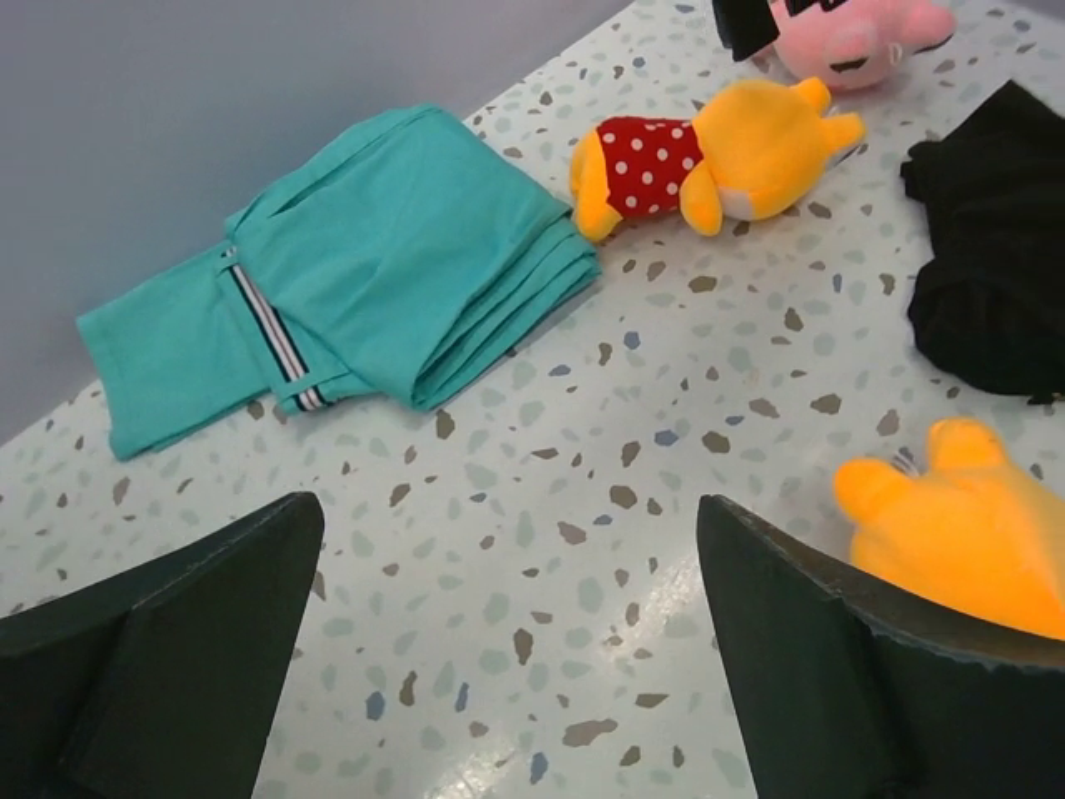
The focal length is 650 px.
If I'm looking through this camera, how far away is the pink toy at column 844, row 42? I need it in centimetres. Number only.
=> 48
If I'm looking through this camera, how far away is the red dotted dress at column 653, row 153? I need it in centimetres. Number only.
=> 46
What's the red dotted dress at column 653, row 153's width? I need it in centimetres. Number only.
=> 7
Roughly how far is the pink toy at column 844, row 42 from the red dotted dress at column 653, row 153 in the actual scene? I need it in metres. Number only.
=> 0.17
